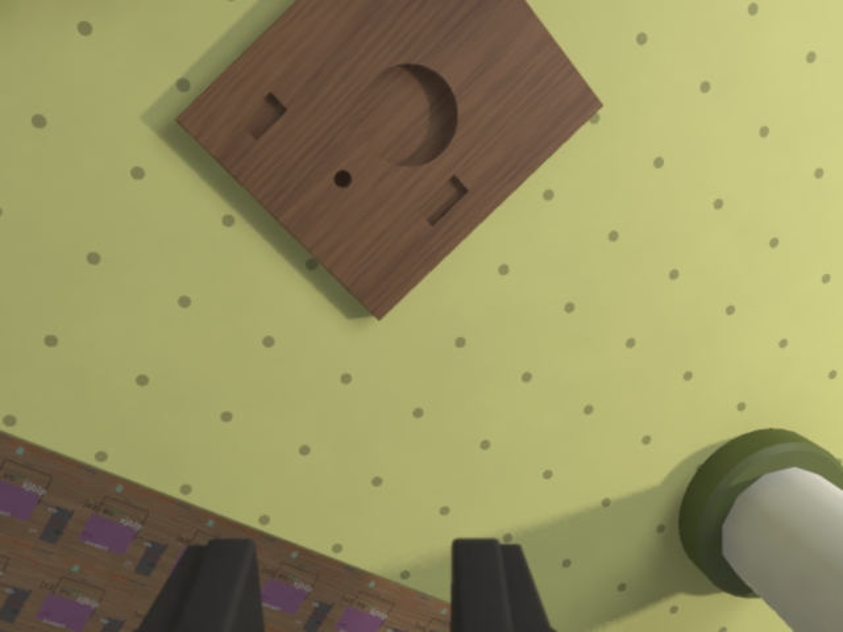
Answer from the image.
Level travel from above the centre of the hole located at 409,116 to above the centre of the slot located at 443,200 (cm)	4
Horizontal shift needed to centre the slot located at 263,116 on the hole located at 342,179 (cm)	4
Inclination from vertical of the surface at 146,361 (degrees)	90
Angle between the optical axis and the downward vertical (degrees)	21
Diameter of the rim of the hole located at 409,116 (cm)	4
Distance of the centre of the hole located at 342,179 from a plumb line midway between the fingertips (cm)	5
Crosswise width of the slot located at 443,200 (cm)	1
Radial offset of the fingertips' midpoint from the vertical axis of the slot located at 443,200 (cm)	7
